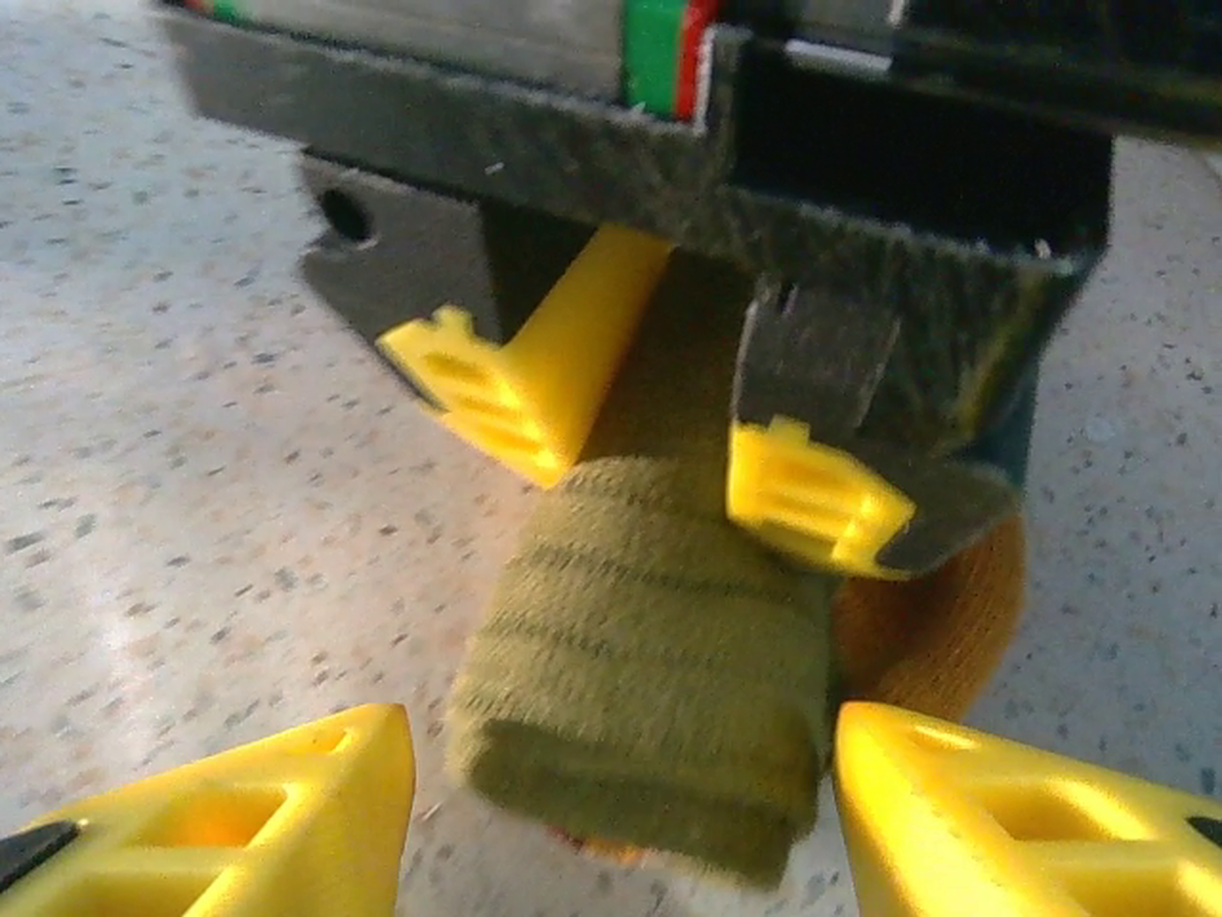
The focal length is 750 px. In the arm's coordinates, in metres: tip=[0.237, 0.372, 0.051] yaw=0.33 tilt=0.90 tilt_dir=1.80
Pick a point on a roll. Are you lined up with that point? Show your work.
Roll: pixel (642, 650)
Going straight down, the gripper lands at: (625, 744)
Gap right in the picture ≈ 0.001 m
Gap up in the picture ≈ 0.010 m
Picture right, in the arm's axes = (cos(yaw), sin(yaw)) = (cos(0.33), sin(0.33)) = (0.946, 0.324)
Picture up, in the arm's axes = (-sin(yaw), cos(yaw)) = (-0.324, 0.946)
Move = gap right × picture right + gap up × picture up = 0.001 × (0.946, 0.324) + 0.010 × (-0.324, 0.946) = (-0.002, 0.010) m
Goal = tip + move = (0.237, 0.372) + (-0.002, 0.010) = (0.235, 0.382) m
Distance to move = √((-0.002)² + 0.010²) = 0.010 m
Lined up (within 0.02 m)? 0.010 < 0.02, so yes
